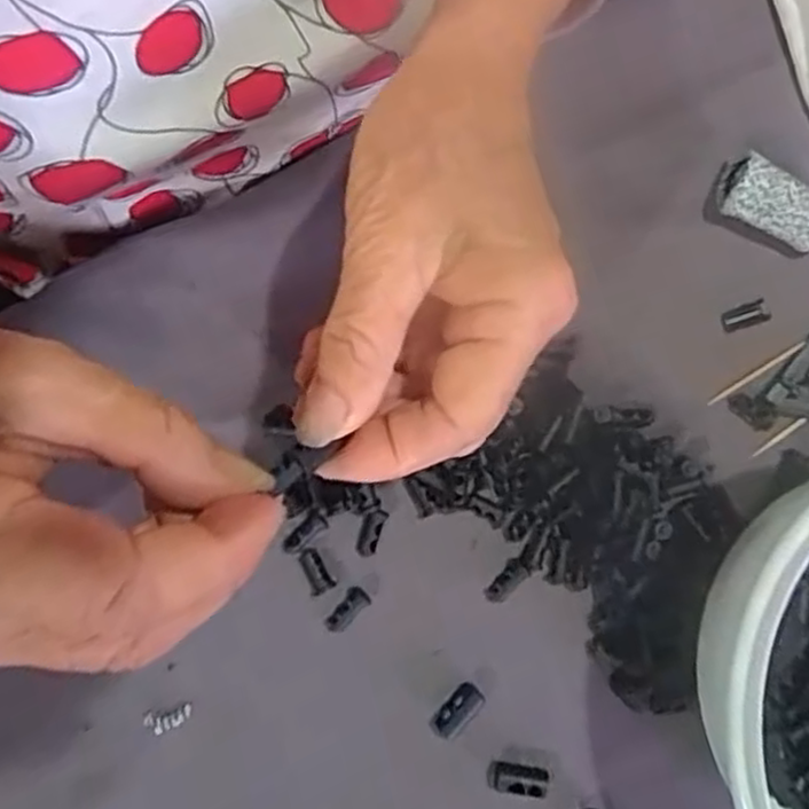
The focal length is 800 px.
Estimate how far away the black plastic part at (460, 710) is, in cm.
28.3
